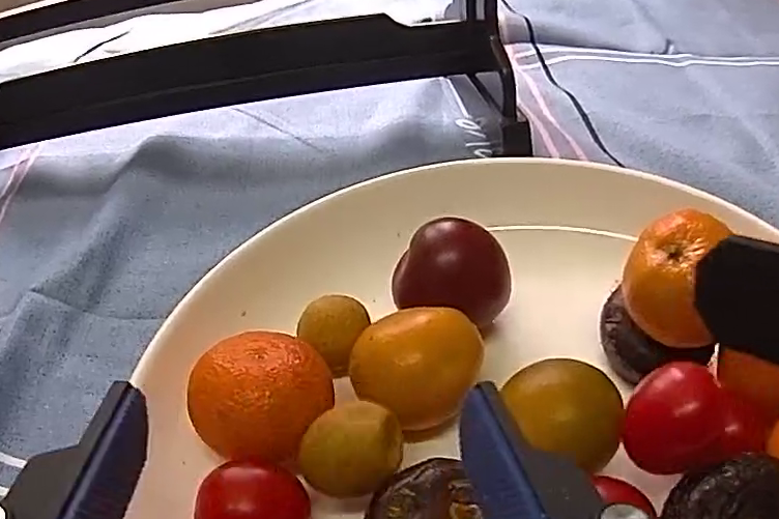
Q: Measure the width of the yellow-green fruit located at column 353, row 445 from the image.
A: approx. 2.8 centimetres
